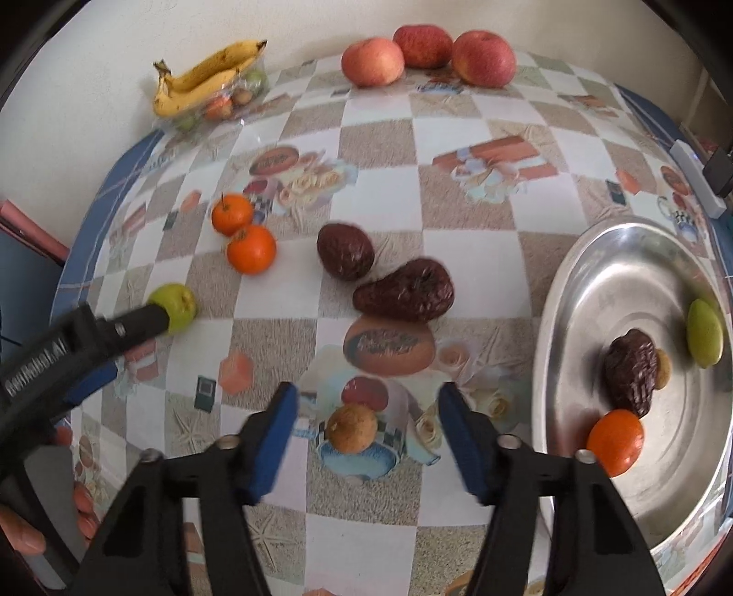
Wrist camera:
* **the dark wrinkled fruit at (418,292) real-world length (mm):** 47
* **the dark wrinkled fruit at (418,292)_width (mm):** 28
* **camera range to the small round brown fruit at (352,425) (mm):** 130
